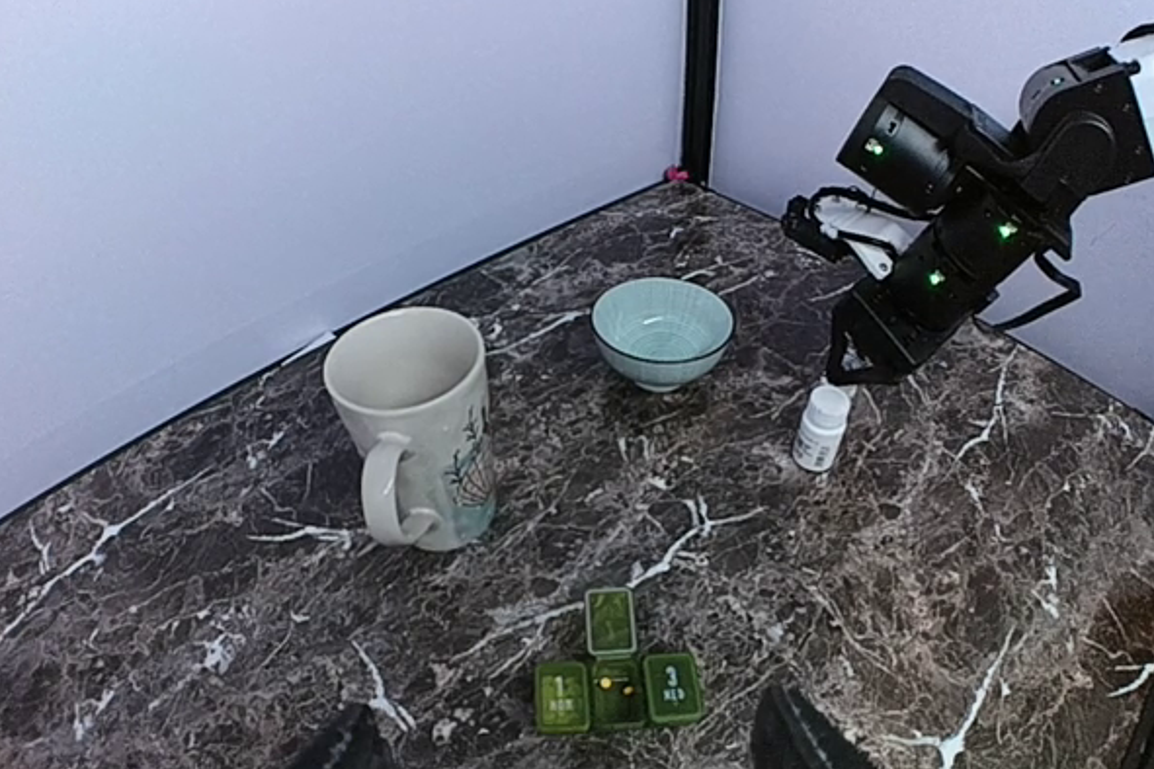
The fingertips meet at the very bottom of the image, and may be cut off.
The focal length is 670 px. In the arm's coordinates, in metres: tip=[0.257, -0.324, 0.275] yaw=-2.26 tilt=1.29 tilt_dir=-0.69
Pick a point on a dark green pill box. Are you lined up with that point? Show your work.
Dark green pill box: at (618, 678)
Going straight down, the gripper lands: below the image
Offset right in the image ~ 0.022 m
Offset up in the image ~ 0.119 m
Image right, in the arm's axes = (cos(yaw), sin(yaw)) = (cos(-2.26), sin(-2.26)) = (-0.636, -0.772)
Image up, in the arm's axes = (-sin(yaw), cos(yaw)) = (0.772, -0.636)
Move = offset right * image right + offset up * image up = 0.022 * (-0.636, -0.772) + 0.119 * (0.772, -0.636) = (0.078, -0.093) m
Goal = tip + move = (0.257, -0.324) + (0.078, -0.093) = (0.335, -0.417) m
Length of the move = sqrt(0.078**2 + (-0.093)**2) = 0.121 m
Lined up (within 0.02 m)? 0.121 >= 0.02, so no
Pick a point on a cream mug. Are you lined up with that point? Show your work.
Cream mug: at (416, 424)
Going straight down, the gripper lands: below the image
Offset right in the image ~ -0.079 m
Offset up in the image ~ 0.209 m
Image right, in the arm's axes = (cos(yaw), sin(yaw)) = (cos(-2.26), sin(-2.26)) = (-0.636, -0.772)
Image up, in the arm's axes = (-sin(yaw), cos(yaw)) = (0.772, -0.636)
Move = offset right * image right + offset up * image up = -0.079 * (-0.636, -0.772) + 0.209 * (0.772, -0.636) = (0.212, -0.072) m
Goal = tip + move = (0.257, -0.324) + (0.212, -0.072) = (0.469, -0.396) m
Length of the move = sqrt(0.212**2 + (-0.072)**2) = 0.224 m
Lined up (within 0.02 m)? 0.224 >= 0.02, so no
